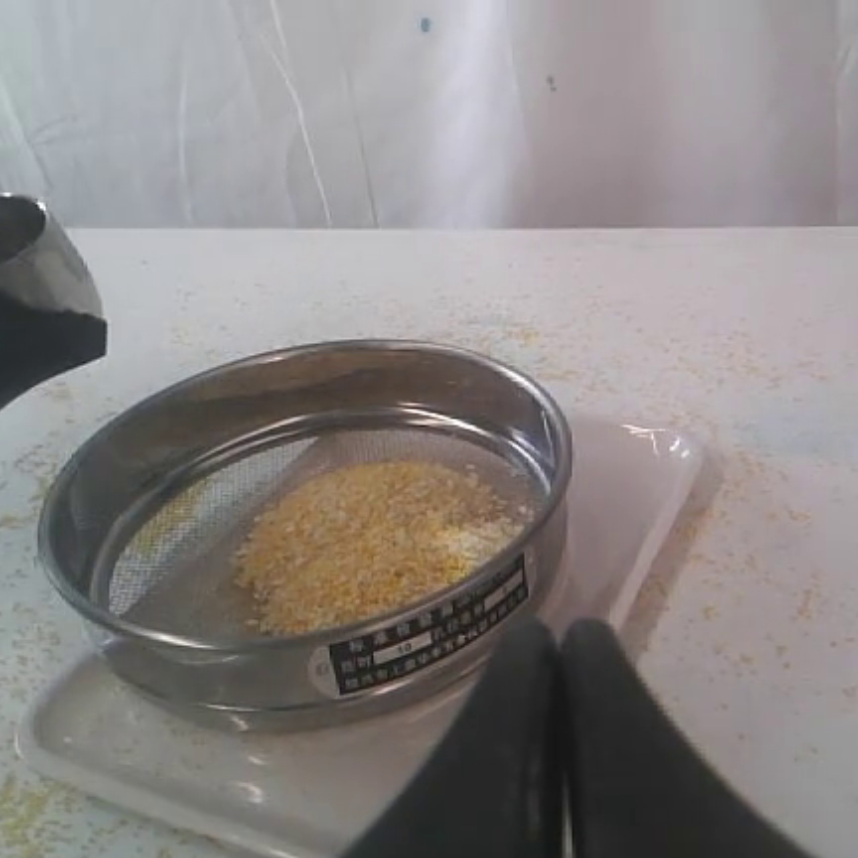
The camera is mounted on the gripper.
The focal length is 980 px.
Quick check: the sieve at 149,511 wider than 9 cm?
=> yes
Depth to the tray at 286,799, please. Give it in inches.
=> 12.6 in
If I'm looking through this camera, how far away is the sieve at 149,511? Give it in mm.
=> 434 mm
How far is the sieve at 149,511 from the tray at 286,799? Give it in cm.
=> 16.8 cm
